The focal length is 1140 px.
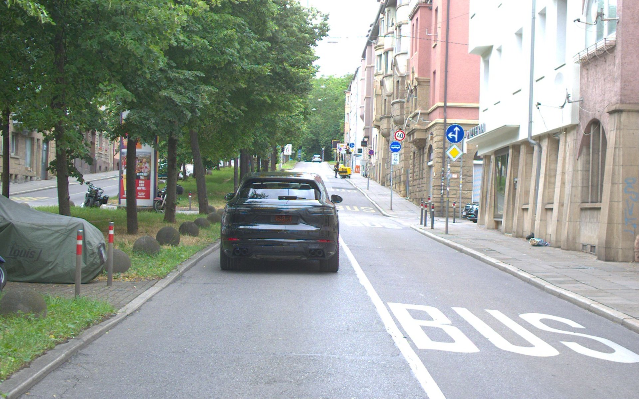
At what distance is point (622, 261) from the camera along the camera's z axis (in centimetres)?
2338

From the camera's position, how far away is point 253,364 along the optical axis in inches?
374

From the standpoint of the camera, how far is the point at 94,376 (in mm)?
8880

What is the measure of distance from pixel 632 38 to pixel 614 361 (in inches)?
551

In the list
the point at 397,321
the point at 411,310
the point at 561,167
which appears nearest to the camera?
the point at 397,321

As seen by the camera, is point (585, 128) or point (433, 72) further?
point (433, 72)

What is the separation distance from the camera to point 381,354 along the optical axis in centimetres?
1006

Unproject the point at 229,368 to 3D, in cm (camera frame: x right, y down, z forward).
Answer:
(-71, 139, 920)

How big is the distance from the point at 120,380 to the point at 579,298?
946 centimetres

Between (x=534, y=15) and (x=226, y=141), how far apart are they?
13518mm

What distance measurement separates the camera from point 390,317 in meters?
13.1

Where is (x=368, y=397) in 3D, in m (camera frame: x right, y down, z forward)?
(0.37, 1.43, 8.15)

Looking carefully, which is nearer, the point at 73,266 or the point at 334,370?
the point at 334,370

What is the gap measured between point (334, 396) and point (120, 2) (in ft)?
30.5

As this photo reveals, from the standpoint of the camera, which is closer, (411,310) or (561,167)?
(411,310)

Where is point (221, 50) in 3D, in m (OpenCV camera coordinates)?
(-2.02, -3.04, 24.14)

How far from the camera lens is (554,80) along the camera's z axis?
30118 mm

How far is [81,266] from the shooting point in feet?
51.3

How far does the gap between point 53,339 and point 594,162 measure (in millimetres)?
19304

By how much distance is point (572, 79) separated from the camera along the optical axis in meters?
26.5

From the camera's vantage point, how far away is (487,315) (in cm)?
1391

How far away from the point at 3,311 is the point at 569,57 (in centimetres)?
2009

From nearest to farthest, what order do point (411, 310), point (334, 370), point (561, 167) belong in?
point (334, 370) < point (411, 310) < point (561, 167)
